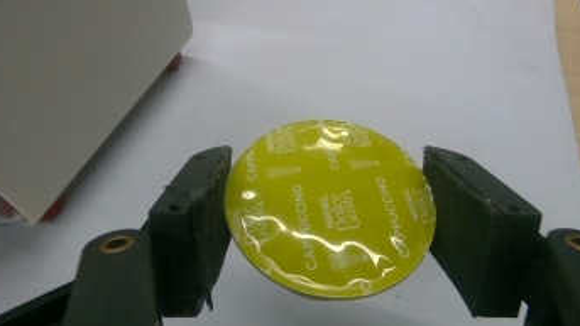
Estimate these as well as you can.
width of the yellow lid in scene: 51 millimetres
